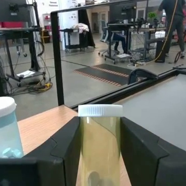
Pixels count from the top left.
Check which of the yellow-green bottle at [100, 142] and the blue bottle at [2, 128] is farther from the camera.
the blue bottle
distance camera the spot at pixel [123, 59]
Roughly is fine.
around 4.1 m
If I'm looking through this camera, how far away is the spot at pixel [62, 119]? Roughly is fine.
around 0.2 m
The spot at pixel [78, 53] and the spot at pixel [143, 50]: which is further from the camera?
the spot at pixel [78, 53]
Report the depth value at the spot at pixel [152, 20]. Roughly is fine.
around 3.9 m
